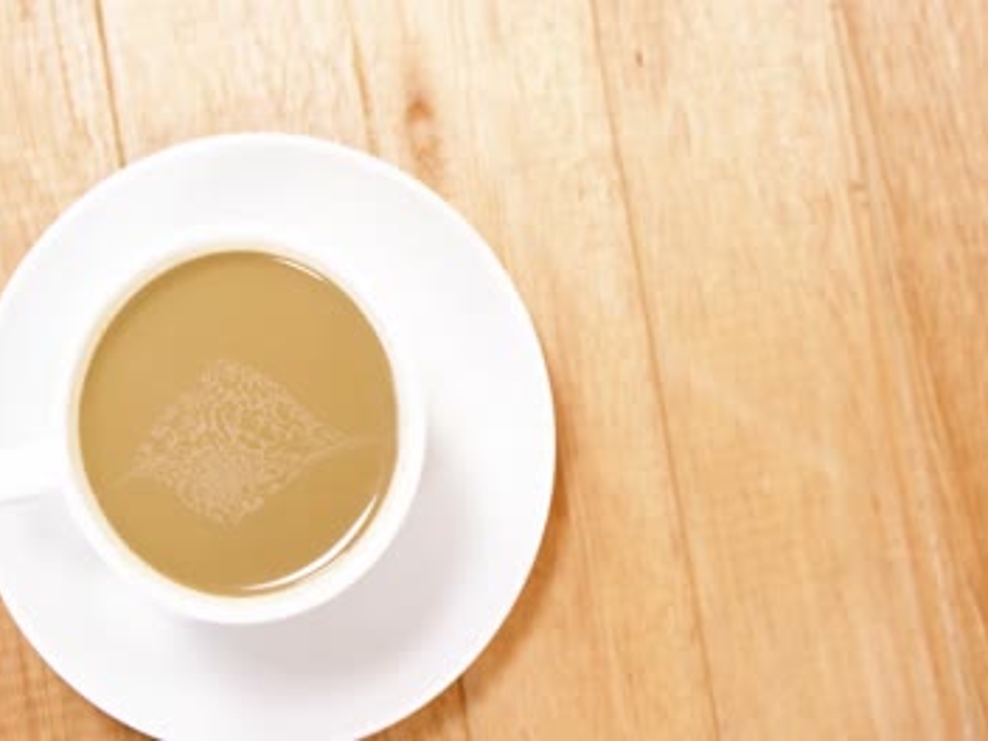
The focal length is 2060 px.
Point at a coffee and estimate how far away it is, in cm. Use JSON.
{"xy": [239, 422], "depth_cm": 50.8}
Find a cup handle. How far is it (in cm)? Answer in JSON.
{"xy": [23, 472], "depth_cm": 50.1}
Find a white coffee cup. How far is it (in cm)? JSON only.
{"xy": [85, 512], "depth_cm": 49.5}
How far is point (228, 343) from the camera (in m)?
0.512
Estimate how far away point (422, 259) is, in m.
0.537
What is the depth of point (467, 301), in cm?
53.8
